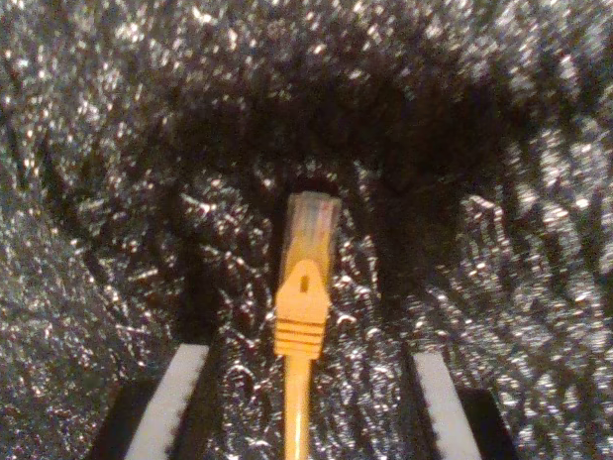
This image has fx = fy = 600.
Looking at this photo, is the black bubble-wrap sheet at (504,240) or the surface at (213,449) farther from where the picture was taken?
surface at (213,449)
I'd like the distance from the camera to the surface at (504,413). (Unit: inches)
6.5
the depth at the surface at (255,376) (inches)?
6.1
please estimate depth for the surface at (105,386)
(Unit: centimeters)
15.2
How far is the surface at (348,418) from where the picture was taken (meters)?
0.162
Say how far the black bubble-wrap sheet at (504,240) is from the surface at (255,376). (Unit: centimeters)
7.0
